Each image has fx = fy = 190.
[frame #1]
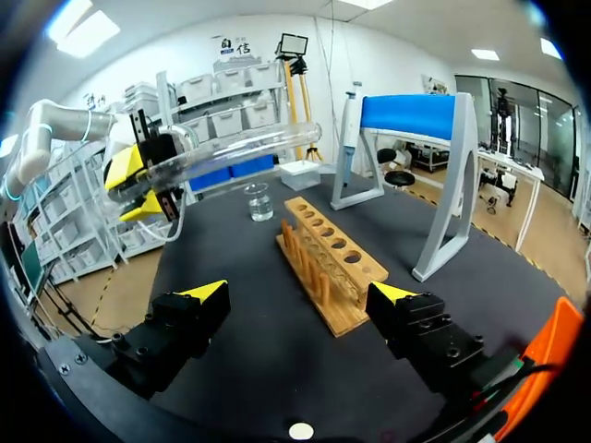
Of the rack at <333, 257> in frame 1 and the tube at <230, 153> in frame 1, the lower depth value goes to the tube.
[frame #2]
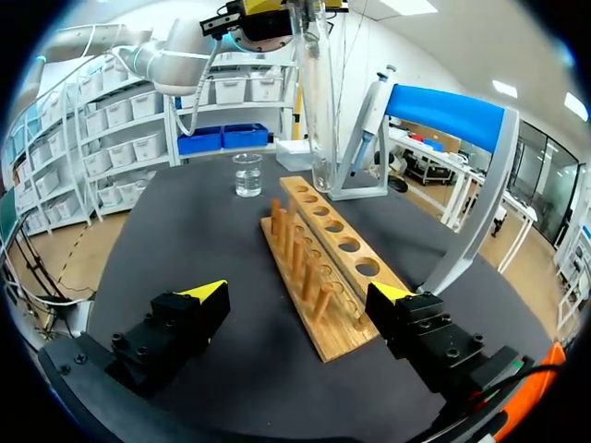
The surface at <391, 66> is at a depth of 24.2 cm.
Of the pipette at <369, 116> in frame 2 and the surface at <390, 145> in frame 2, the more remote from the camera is the surface at <390, 145> in frame 2.
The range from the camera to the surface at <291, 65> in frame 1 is 165.2 cm.
